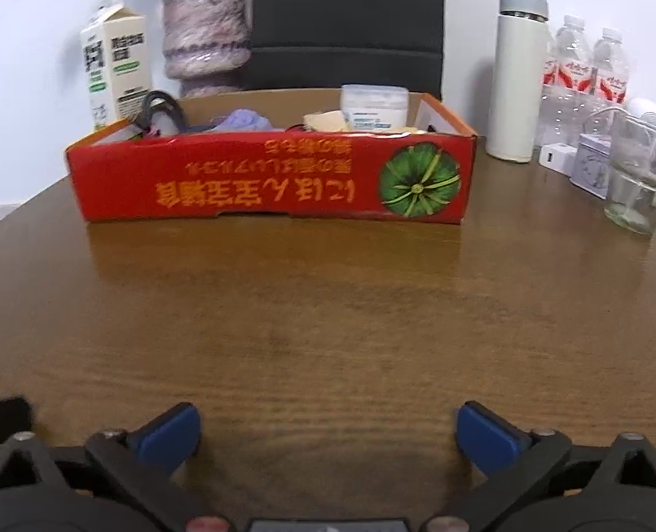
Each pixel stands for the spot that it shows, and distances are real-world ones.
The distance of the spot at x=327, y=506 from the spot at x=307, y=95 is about 18 inches.
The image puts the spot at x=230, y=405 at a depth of 6 inches.
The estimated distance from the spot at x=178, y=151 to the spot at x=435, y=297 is 8 inches.
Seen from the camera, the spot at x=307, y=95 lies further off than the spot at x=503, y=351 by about 11 inches.
